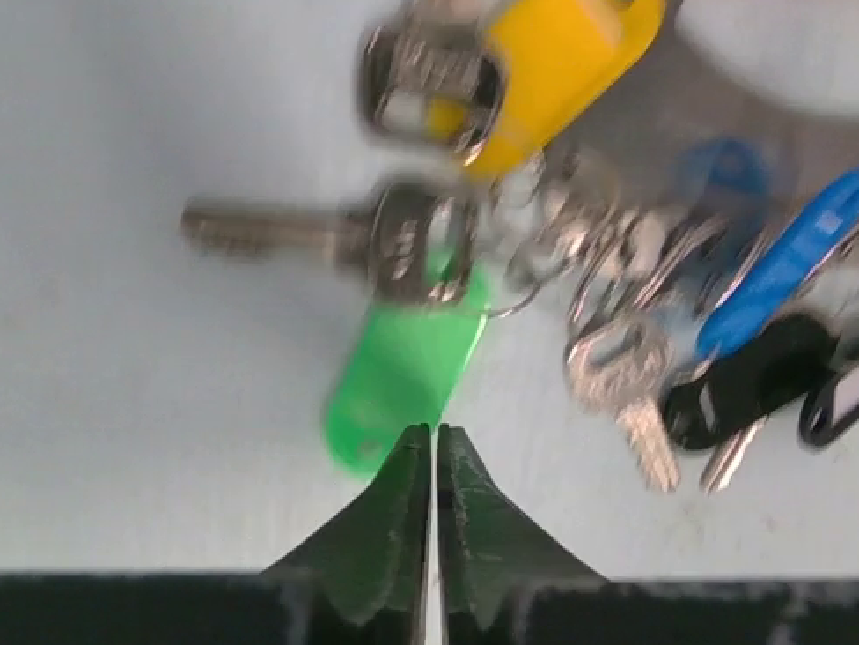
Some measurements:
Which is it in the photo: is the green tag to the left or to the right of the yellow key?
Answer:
left
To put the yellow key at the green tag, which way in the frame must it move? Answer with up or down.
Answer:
down
